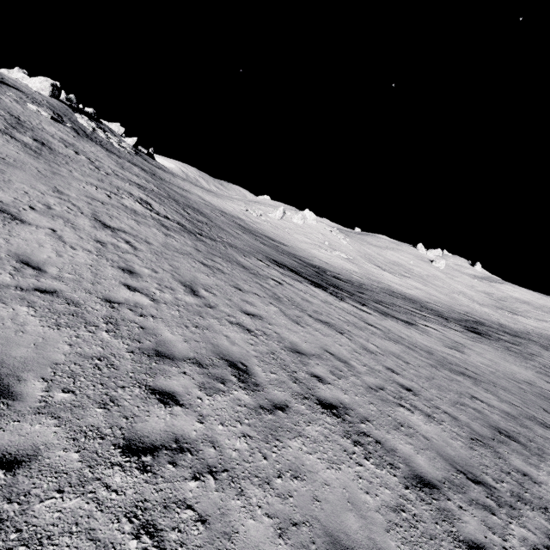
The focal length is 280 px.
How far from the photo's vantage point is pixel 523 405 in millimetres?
12219

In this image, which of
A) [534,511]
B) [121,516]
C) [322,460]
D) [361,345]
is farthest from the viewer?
[361,345]

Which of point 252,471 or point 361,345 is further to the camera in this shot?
point 361,345

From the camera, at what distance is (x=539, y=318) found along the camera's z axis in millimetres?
59844

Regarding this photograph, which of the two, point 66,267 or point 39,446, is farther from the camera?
point 66,267

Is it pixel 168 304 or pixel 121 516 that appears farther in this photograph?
pixel 168 304

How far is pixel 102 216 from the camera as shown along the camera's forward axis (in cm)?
1241

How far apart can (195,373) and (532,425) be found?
507 inches

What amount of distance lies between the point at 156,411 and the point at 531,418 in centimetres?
1442

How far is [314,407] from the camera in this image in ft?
20.3

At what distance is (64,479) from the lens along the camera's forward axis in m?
3.18

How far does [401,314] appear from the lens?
878 inches

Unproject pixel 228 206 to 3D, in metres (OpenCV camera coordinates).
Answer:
(-7.56, -11.02, 44.38)

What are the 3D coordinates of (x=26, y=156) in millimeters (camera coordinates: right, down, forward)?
(-14129, -6711, 15617)

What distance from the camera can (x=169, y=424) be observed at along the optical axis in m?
4.35

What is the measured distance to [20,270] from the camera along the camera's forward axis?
650cm

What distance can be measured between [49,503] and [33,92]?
5135cm

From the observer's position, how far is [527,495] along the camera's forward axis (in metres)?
6.29

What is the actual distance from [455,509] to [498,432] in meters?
5.34

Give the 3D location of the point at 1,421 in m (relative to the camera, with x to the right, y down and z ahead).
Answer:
(-3.45, 1.85, 3.47)

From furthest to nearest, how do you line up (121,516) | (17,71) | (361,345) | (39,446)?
(17,71)
(361,345)
(39,446)
(121,516)

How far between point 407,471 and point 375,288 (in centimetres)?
2840

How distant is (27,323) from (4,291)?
4.01 feet
